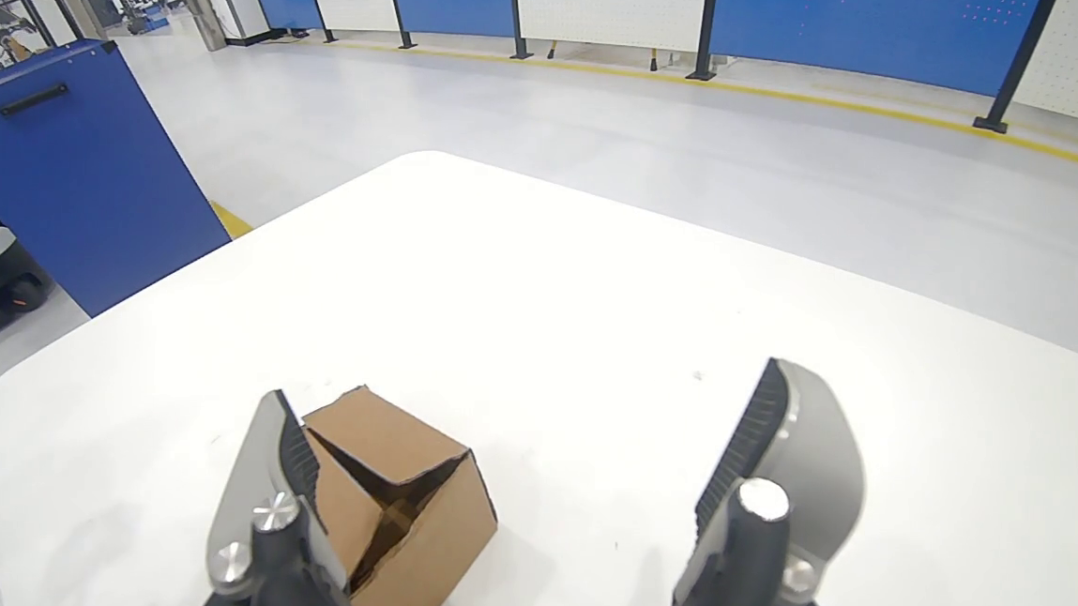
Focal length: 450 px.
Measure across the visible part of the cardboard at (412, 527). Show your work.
Actual size ≈ 11.8 cm
Opposite edges: (359, 387), (441, 603)
Apparent size = √((441 − 359)² + (603 − 387)²) = 231 px
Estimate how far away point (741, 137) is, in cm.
218.6
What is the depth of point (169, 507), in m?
0.29
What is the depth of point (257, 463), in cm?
9.2
